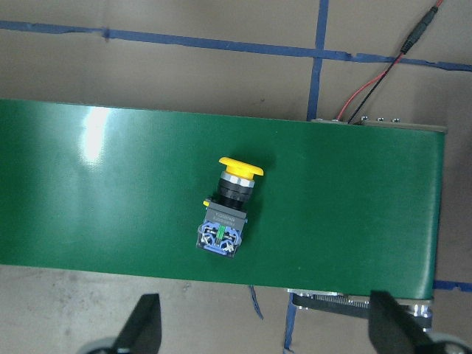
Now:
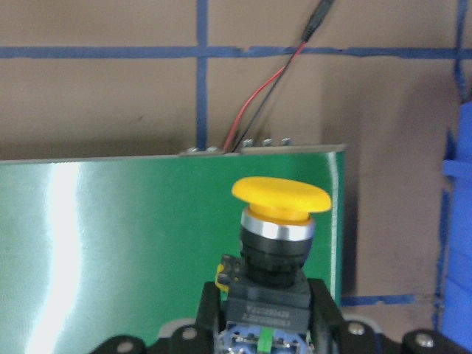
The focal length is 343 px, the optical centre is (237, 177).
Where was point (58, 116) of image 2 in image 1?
[197, 92]
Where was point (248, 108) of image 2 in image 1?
[352, 102]
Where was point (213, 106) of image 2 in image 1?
[323, 97]
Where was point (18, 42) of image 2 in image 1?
[175, 32]
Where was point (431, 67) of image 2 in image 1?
out of view
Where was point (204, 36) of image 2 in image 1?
[322, 42]
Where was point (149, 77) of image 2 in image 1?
[274, 69]
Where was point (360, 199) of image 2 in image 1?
[441, 190]
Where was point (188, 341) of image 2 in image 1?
on the gripper
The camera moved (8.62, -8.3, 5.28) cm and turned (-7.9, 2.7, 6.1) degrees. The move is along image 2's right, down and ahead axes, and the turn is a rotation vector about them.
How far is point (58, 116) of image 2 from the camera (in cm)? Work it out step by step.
Match in image 1: (197, 92)
Lens distortion: small
With the camera's turn undone = (197, 92) rotated by (7.9, -2.7, -6.1) degrees = (166, 45)
Parallax in x = 166 − 58 = 108 px
Pixels from centre = 166 − 237 = -71 px
Depth = (focal length × move right − pixels from centre × move ahead) / parallax = (343 × 8.62 − (-71) × 5.28) / 108 = (2956.66 − (-374.88)) / 108 = 3331.54 / 108 = 30.8 cm
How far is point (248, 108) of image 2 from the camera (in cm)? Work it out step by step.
Match in image 1: (352, 102)
Lens distortion: small
With the camera's turn undone = (352, 102) rotated by (7.9, -2.7, -6.1) degrees = (327, 41)
Parallax in x = 327 − 248 = 79 px
Pixels from centre = 327 − 237 = 90 px
Depth = (focal length × move right − pixels from centre × move ahead) / parallax = (343 × 8.62 − 90 × 5.28) / 79 = (2956.66 − 475.2) / 79 = 2481.46 / 79 = 31.4 cm
